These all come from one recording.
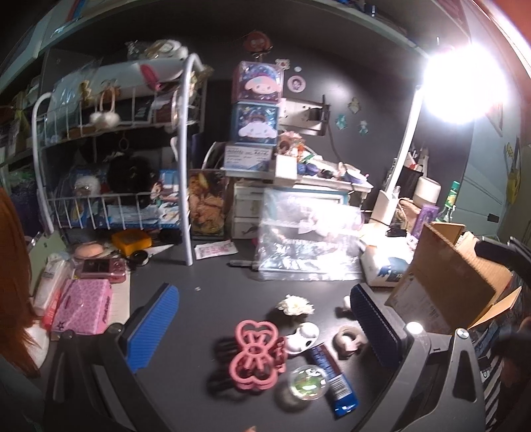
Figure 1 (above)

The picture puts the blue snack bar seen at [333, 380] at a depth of 18.3 centimetres.
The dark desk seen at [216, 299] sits 30.4 centimetres from the camera.
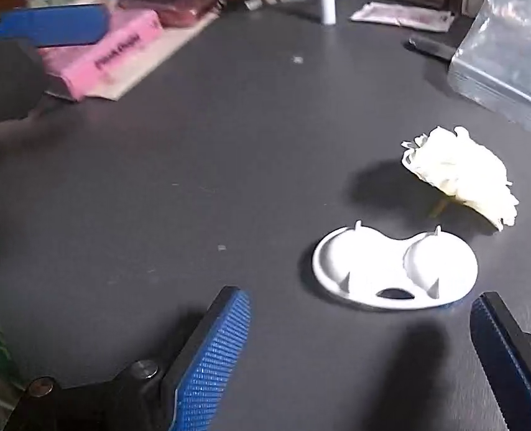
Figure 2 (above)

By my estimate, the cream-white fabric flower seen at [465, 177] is 13.2 centimetres from the camera.
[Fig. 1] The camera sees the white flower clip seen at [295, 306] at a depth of 27.5 centimetres.
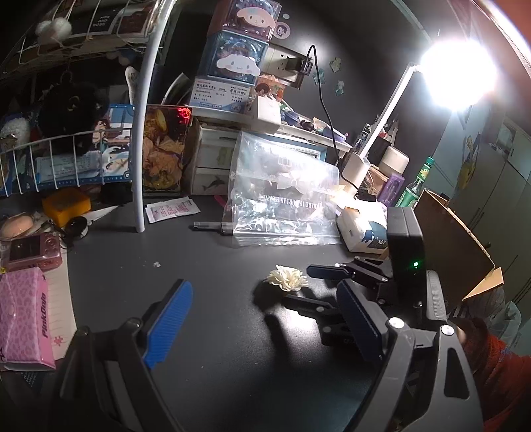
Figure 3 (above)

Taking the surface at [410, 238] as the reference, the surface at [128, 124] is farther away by 8.5 centimetres.
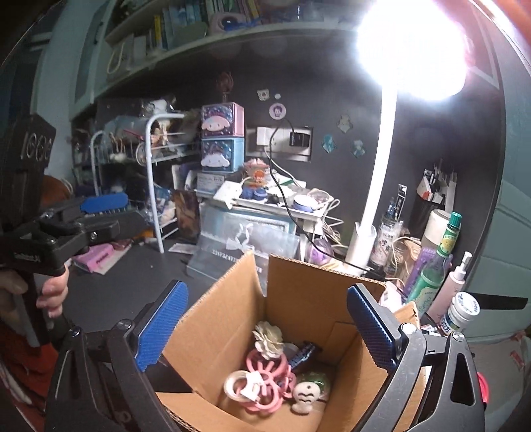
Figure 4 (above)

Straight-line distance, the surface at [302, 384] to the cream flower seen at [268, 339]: 7.9 centimetres.
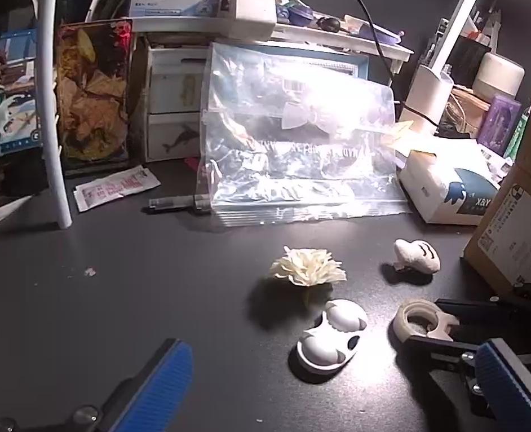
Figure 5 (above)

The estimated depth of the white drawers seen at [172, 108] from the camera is 34.1 centimetres.
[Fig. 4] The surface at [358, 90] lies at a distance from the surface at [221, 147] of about 39.8 centimetres.
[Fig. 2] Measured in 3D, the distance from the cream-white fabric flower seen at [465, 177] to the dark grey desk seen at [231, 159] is 12.2 centimetres.
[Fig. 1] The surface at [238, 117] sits 35.5 centimetres from the camera.
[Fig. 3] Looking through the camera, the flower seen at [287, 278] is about 23.2 centimetres away.
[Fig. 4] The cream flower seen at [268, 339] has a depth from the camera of 22.9 centimetres.
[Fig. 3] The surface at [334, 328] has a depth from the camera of 15.7 centimetres.
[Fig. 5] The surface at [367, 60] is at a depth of 38.3 centimetres.
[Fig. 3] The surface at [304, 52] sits 37.2 centimetres from the camera.
